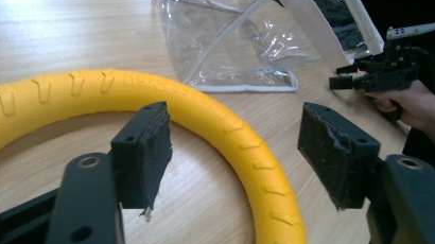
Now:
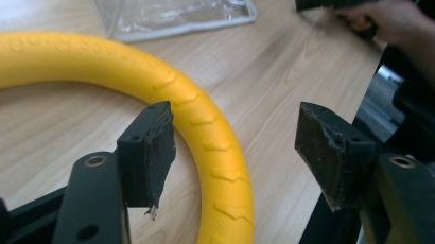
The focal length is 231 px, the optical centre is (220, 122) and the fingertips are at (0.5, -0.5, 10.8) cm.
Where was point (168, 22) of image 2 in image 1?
[228, 81]
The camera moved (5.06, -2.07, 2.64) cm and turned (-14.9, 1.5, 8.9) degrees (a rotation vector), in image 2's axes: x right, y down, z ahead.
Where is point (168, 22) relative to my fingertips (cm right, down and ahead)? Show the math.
Match in image 1: (228, 81)
Lens distortion: small
Corrected for the turn = (228, 81) rotated by (14.9, -1.5, -8.9) degrees = (210, 14)
Parallax in x = 210 - 168 = 42 px
Pixels from centre = 210 - 220 = -10 px
Depth = (focal length · move right - pixels from centre · move ahead) / parallax = (231 · 5.06 - (-10) · 2.64) / 42 = (1168.86 - (-26.4)) / 42 = 1195.26 / 42 = 28.5 cm
Right of the camera ≈ -6.6 cm
Down from the camera ≈ -12.4 cm
From the fingertips = (right, down, depth) - fingertips = (-6.6, -12.4, 28.5) - (0.5, -0.5, 10.8) = (-7.1, -11.9, 17.7) cm
Between the fingers? no
